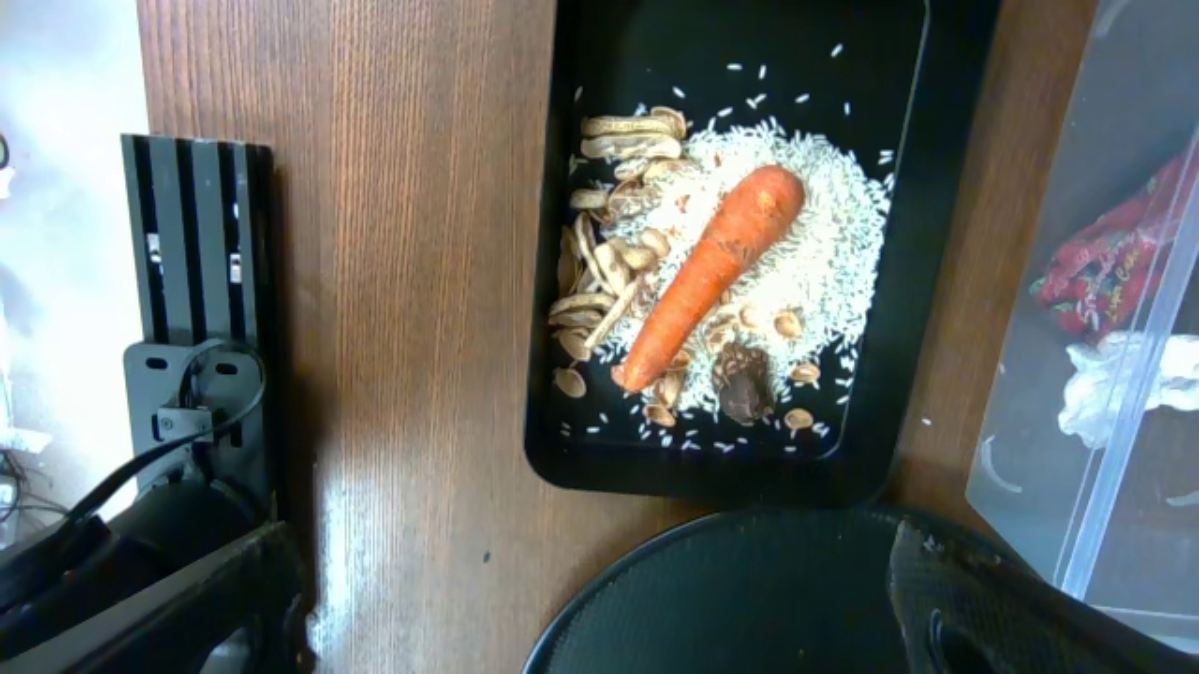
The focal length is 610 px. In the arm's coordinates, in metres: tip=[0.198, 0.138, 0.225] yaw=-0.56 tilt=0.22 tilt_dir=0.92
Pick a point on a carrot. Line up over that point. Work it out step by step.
Carrot: at (712, 272)
Where the gripper would land: (592, 300)
Offset right in the picture ≈ 0.057 m
Offset up in the picture ≈ 0.018 m
Picture right, in the arm's axes = (cos(yaw), sin(yaw)) = (cos(-0.56), sin(-0.56)) = (0.847, -0.531)
Picture up, in the arm's axes = (-sin(yaw), cos(yaw)) = (0.531, 0.847)
Move = offset right · picture right + offset up · picture up = 0.057 · (0.847, -0.531) + 0.018 · (0.531, 0.847) = (0.058, -0.015) m
Target = tip + move = (0.198, 0.138) + (0.058, -0.015) = (0.256, 0.123) m
Length of the move = √(0.058² + (-0.015)²) = 0.060 m
Lined up before the move (within 0.02 m)? 0.060 ≥ 0.02, so no
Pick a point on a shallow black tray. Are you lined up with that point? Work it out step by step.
Shallow black tray: at (561, 281)
Where the gripper would land: (592, 300)
Offset right in the picture ≈ -0.018 m
Offset up in the picture ≈ 0.009 m
Picture right, in the arm's axes = (cos(yaw), sin(yaw)) = (cos(-0.56), sin(-0.56)) = (0.847, -0.531)
Picture up, in the arm's axes = (-sin(yaw), cos(yaw)) = (0.531, 0.847)
Move = offset right · picture right + offset up · picture up = -0.018 · (0.847, -0.531) + 0.009 · (0.531, 0.847) = (-0.010, 0.017) m
Target = tip + move = (0.198, 0.138) + (-0.010, 0.017) = (0.188, 0.155) m
Length of the move = √((-0.010)² + 0.017²) = 0.01972 m
Lined up (within 0.02 m)? 0.01972 < 0.02, so yes
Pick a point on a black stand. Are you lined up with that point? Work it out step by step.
Black stand: at (188, 321)
Where the gripper would land: (592, 300)
Offset right in the picture ≈ -0.206 m
Offset up in the picture ≈ -0.010 m
Picture right, in the arm's axes = (cos(yaw), sin(yaw)) = (cos(-0.56), sin(-0.56)) = (0.847, -0.531)
Picture up, in the arm's axes = (-sin(yaw), cos(yaw)) = (0.531, 0.847)
Move = offset right · picture right + offset up · picture up = -0.206 · (0.847, -0.531) + (-0.010) · (0.531, 0.847) = (-0.180, 0.101) m
Target = tip + move = (0.198, 0.138) + (-0.180, 0.101) = (0.018, 0.239) m
Length of the move = √((-0.180)² + 0.101²) = 0.206 m
Lined up (within 0.02 m)? 0.206 ≥ 0.02, so no
